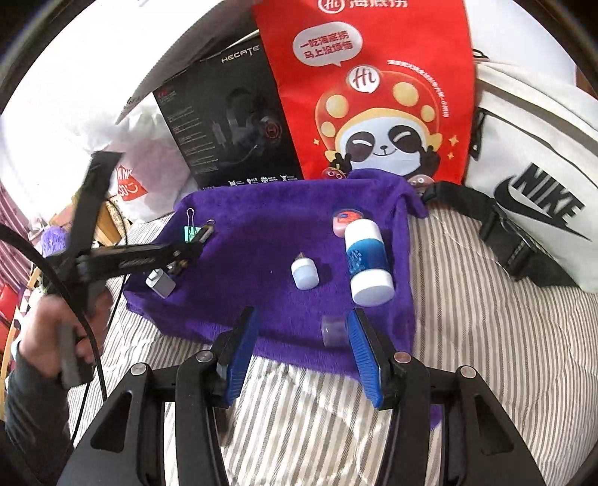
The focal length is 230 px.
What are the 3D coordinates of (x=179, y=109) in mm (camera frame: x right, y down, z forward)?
(-194, -225, 267)

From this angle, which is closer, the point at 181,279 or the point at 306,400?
the point at 306,400

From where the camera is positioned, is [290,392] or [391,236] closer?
[290,392]

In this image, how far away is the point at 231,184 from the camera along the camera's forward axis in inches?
14.66

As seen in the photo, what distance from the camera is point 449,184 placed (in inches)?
9.31

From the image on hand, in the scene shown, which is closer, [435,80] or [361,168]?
[435,80]

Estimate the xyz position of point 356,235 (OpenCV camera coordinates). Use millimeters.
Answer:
(48, -17, 205)

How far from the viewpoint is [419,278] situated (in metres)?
0.203

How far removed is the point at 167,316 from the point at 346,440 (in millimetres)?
199

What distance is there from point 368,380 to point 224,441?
162mm

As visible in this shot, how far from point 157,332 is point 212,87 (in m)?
0.330

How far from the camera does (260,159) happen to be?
1.061 feet

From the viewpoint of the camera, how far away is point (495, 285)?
0.171 metres

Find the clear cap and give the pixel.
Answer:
(333,331)

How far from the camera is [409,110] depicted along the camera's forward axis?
0.197 metres

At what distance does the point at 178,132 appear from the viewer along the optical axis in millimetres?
302

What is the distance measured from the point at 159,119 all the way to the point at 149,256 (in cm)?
32.6

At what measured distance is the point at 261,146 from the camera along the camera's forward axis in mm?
305
